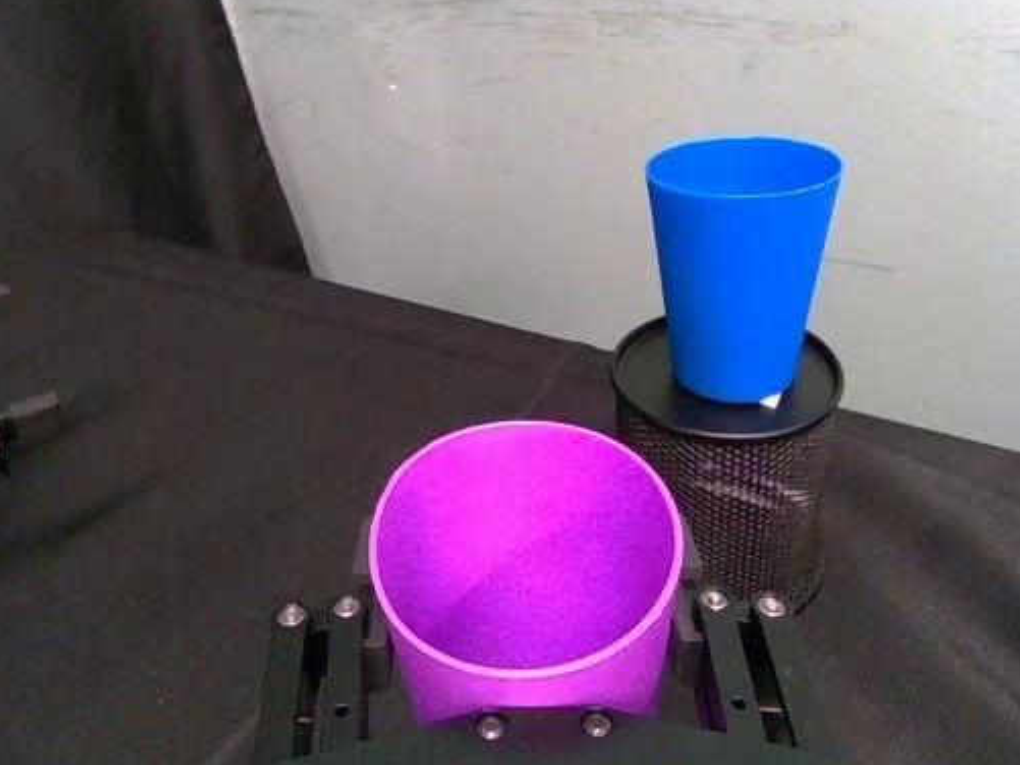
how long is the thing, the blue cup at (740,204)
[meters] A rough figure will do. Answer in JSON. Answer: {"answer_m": 0.10}
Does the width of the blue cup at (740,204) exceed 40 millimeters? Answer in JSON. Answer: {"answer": true}
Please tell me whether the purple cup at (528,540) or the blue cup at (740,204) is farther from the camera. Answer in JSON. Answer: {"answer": "blue cup"}
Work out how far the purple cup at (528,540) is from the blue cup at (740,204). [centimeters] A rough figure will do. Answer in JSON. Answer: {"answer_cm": 13}
